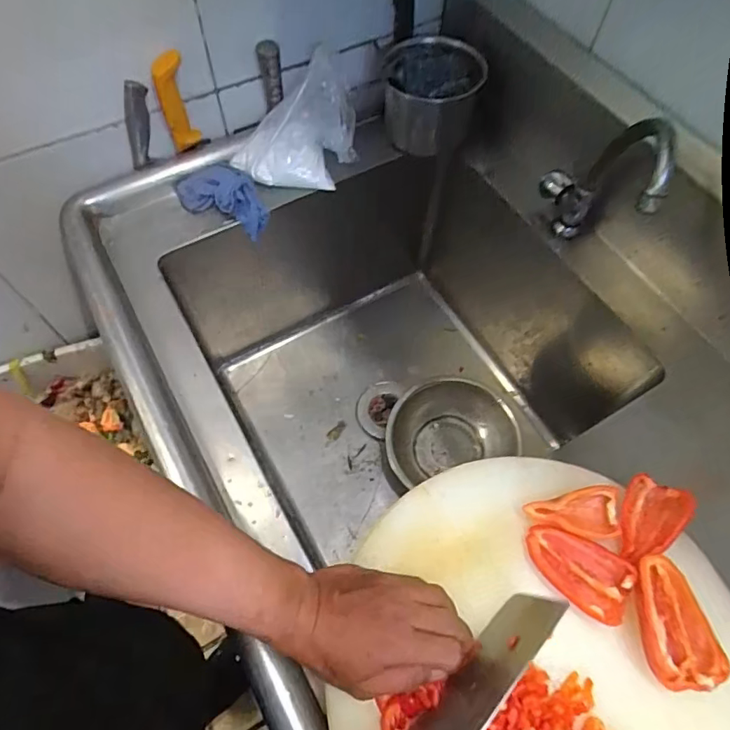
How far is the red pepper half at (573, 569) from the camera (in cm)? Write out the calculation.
Opposite edges: (524, 538), (627, 600)
True size ≈ 10.6 cm
Size in the image = sqrt((627 - 524)^2 + (600 - 538)^2) = 120 px
Focal length ≈ 510 px
Depth = focal length * true size / size in the image = 510 * 10.6 / 120 = 45.0 cm
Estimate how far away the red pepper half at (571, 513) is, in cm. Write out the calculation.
Opposite edges: (522, 510), (617, 510)
True size ≈ 8.7 cm
Size in the image = 617 - 522 = 95 px
Depth = focal length * true size / size in the image = 510 * 8.7 / 95 = 46.7 cm
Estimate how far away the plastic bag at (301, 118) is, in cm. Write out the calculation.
Opposite edges: (330, 53), (239, 170)
True size ≈ 20.6 cm
Size in the image = sqrt((330 - 239)^2 + (170 - 53)^2) = 148 px
Depth = focal length * true size / size in the image = 510 * 20.6 / 148 = 71.0 cm
